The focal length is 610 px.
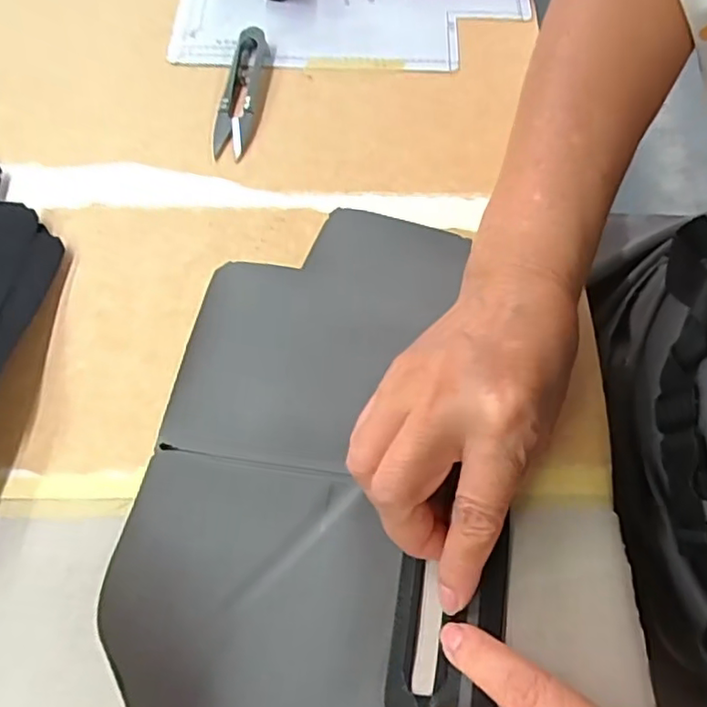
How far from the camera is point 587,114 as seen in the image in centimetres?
28.2

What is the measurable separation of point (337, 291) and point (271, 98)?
146 mm

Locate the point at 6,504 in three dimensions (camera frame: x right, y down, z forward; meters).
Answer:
(-0.152, 0.067, 0.283)

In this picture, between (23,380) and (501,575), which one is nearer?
(501,575)

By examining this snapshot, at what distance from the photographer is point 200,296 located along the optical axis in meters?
0.33

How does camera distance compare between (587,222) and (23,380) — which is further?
(23,380)

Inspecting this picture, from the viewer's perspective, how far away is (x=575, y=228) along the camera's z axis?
0.27 meters

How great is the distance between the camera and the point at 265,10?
0.43 meters

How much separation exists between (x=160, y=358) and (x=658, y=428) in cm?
26.0

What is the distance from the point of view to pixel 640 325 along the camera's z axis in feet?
1.22

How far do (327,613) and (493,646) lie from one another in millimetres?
70

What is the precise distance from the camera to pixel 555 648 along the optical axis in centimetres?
25.2

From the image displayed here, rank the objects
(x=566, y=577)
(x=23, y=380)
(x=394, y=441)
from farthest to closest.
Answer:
(x=23, y=380) > (x=566, y=577) > (x=394, y=441)

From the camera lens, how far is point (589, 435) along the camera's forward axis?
286 millimetres

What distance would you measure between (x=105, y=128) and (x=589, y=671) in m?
0.39

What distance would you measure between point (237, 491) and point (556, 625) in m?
0.15

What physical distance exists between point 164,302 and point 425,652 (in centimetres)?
21.3

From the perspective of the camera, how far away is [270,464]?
0.29 metres

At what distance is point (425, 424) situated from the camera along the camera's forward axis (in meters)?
0.23

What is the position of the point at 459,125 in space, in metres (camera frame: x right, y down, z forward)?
(0.067, -0.144, 0.379)

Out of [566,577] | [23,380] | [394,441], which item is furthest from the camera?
[23,380]

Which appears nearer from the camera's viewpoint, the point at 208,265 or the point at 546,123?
the point at 546,123

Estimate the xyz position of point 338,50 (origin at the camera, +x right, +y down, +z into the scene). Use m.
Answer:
(-0.009, -0.200, 0.405)
